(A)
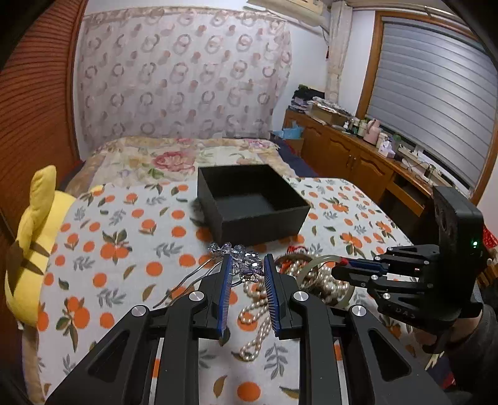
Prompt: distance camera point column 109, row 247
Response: 20.2 cm

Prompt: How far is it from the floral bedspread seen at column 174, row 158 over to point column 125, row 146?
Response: 37.9 cm

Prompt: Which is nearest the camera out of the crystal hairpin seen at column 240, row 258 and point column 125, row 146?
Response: The crystal hairpin seen at column 240, row 258

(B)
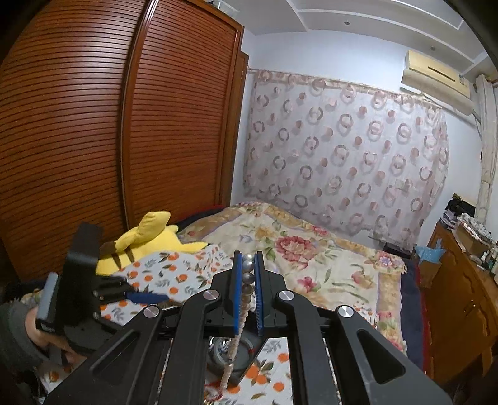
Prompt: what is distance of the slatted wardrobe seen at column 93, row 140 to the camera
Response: 56.4 cm

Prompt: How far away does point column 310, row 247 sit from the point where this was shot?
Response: 111.5 cm

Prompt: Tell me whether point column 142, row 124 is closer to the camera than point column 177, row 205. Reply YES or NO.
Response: YES

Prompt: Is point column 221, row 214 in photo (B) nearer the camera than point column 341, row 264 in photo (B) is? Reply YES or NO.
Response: NO

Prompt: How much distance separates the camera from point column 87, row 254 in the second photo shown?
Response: 10.2 cm

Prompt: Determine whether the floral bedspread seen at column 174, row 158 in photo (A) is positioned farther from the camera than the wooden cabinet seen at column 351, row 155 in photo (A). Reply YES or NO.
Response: NO

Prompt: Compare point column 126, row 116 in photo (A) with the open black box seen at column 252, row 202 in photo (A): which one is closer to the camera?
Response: The open black box seen at column 252, row 202 in photo (A)

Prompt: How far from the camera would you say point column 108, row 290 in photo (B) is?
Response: 17.2 cm

